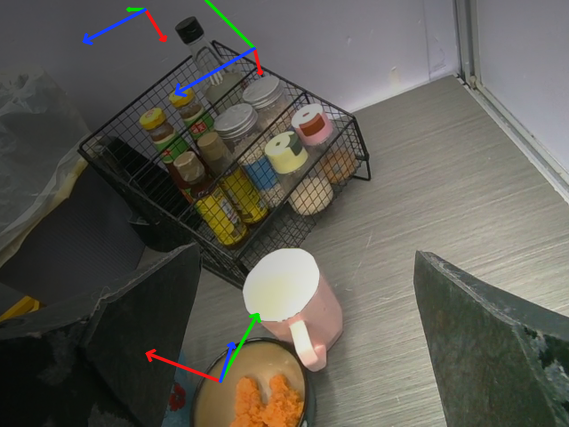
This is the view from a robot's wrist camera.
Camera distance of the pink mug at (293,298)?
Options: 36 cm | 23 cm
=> 36 cm
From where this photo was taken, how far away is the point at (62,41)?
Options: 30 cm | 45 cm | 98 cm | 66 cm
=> 66 cm
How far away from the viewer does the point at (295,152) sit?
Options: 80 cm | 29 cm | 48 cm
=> 48 cm
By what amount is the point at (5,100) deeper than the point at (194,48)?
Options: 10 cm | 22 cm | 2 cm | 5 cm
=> 10 cm
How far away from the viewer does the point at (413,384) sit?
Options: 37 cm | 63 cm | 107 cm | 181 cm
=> 37 cm
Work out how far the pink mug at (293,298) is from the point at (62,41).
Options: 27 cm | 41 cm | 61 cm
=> 61 cm
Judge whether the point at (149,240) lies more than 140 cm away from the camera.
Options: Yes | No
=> No
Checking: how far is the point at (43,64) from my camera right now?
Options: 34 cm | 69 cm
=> 69 cm
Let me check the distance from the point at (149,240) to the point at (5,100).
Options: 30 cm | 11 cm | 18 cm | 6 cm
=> 30 cm
